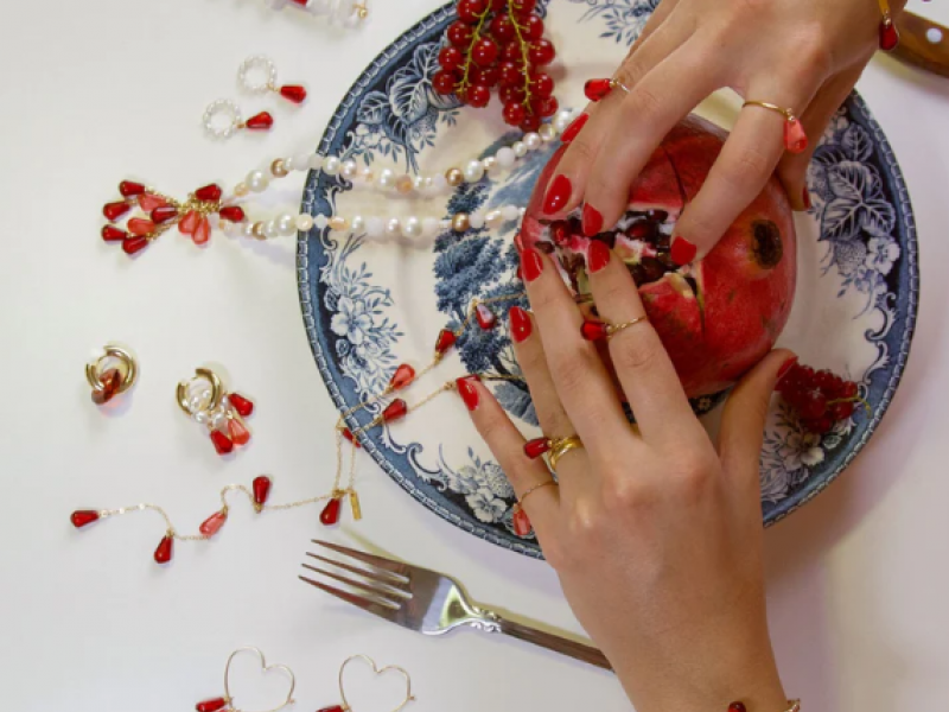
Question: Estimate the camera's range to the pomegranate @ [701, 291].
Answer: Approximately 389 millimeters.

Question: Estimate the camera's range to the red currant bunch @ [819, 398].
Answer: Approximately 439 millimeters.

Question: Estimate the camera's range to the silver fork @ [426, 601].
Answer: Approximately 466 millimeters.

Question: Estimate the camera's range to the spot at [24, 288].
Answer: Approximately 494 millimeters.

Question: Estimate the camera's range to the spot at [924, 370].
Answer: Approximately 470 millimeters.

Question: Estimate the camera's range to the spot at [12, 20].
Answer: Approximately 504 millimeters.

